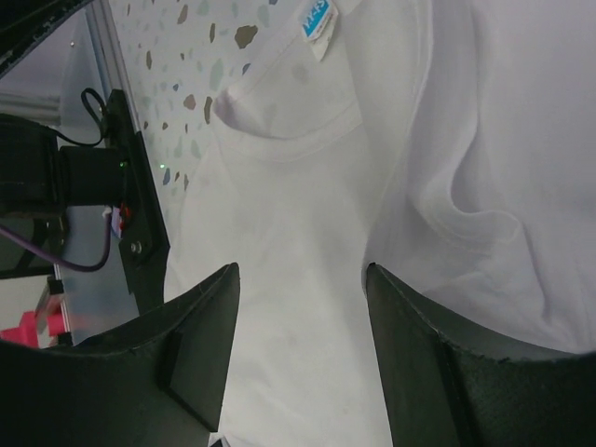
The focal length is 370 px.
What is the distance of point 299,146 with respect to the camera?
22.0 cm

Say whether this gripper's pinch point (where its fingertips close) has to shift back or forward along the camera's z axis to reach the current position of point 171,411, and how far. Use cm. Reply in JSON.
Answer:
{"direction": "back", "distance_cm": 7.4}

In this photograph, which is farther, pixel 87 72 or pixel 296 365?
pixel 87 72

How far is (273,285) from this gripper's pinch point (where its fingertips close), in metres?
0.104

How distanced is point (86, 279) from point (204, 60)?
49.4 cm

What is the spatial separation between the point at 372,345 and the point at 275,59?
0.180m

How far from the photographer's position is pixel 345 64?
0.190 metres

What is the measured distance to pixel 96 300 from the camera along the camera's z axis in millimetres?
583

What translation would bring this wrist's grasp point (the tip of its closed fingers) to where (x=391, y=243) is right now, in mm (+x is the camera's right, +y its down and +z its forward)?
(39, -12, 10)

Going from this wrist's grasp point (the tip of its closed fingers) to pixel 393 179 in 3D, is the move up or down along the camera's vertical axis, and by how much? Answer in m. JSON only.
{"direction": "up", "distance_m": 0.039}

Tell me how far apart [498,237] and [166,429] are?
0.124 m

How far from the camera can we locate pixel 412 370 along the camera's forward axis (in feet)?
0.288

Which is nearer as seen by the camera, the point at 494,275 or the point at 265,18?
the point at 494,275

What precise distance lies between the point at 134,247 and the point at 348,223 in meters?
0.286

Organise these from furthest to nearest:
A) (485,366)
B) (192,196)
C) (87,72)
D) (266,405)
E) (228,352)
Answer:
(87,72) > (192,196) > (266,405) > (228,352) > (485,366)

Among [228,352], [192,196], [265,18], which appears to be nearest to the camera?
[228,352]

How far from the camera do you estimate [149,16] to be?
362mm

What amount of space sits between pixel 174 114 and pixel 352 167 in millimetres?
219

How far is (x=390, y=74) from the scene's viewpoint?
5.94 inches

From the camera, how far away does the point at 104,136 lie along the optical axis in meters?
0.431

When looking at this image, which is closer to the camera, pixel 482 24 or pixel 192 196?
pixel 482 24

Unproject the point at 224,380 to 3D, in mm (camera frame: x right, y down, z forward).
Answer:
(-27, 51, 124)

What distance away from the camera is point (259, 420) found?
0.275 m

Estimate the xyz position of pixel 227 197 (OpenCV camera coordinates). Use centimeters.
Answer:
(-5.9, -2.4, 27.7)

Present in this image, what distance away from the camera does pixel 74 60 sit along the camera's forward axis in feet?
1.817

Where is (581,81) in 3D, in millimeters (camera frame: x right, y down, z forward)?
(91, -49, 120)

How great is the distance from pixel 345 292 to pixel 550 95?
0.129 meters
